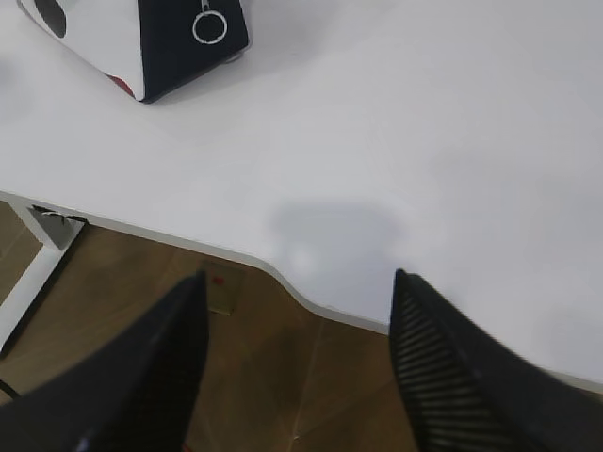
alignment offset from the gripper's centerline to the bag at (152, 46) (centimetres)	left 11.9, up 3.5
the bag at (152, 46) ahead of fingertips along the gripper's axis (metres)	0.322
